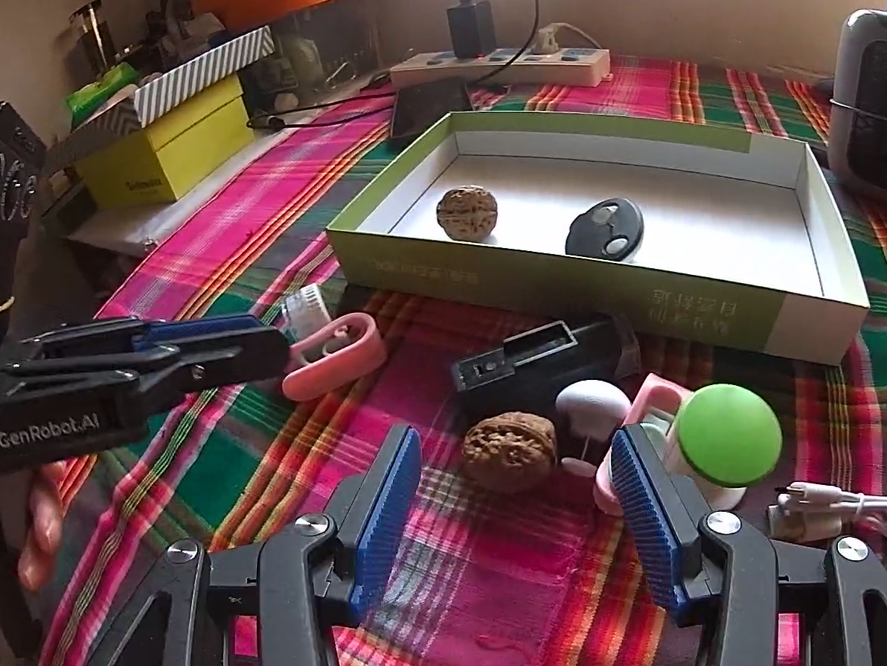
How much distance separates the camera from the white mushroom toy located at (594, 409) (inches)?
About 5.6 inches.
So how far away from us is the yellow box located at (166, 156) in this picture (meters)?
Estimated at 0.352 meters.
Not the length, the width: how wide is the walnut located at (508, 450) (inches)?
I'd put it at 1.2 inches.
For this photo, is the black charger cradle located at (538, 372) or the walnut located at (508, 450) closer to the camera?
The walnut is in front.
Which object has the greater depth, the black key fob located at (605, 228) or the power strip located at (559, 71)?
It would be the power strip.
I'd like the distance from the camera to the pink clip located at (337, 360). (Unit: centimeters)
Maybe 17.5 centimeters.
